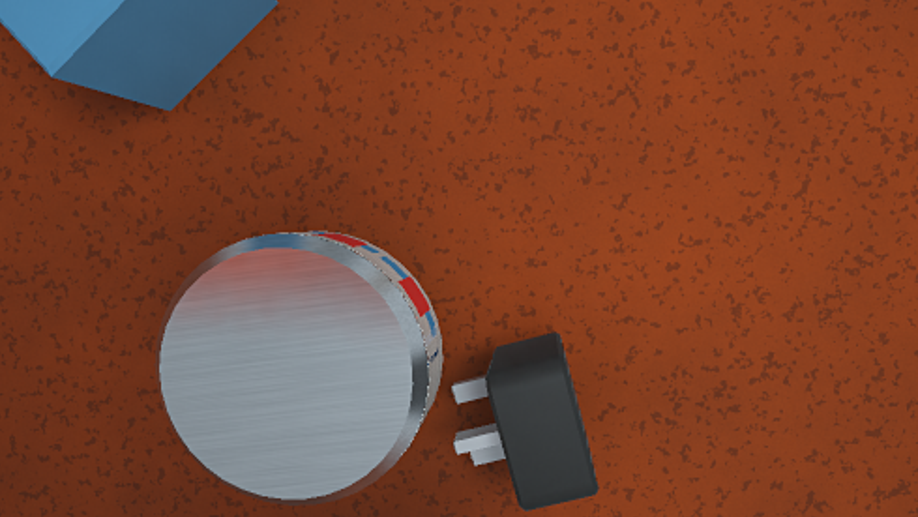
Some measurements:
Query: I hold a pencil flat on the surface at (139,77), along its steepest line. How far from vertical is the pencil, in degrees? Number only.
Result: 0
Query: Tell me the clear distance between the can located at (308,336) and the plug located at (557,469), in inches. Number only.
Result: 0.2
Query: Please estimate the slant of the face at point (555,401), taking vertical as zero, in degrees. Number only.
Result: 90
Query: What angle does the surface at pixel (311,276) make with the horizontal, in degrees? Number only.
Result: 0
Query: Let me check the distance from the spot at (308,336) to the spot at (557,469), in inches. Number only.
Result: 3.2
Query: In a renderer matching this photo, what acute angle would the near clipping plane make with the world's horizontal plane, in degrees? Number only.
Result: 9
